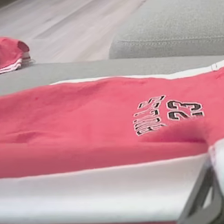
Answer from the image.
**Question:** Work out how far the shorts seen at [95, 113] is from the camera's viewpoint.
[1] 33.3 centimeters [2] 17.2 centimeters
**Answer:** 1

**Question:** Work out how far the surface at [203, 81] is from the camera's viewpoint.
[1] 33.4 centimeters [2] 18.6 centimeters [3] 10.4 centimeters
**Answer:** 1

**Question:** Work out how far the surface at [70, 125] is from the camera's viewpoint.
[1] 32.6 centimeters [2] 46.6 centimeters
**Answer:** 1

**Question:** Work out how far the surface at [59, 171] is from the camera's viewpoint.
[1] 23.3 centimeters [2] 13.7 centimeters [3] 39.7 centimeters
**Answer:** 2

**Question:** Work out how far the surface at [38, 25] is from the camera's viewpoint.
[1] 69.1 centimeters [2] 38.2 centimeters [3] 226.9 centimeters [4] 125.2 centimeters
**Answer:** 3

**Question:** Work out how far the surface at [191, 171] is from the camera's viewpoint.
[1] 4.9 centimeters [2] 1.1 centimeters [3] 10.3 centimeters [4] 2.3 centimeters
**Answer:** 3

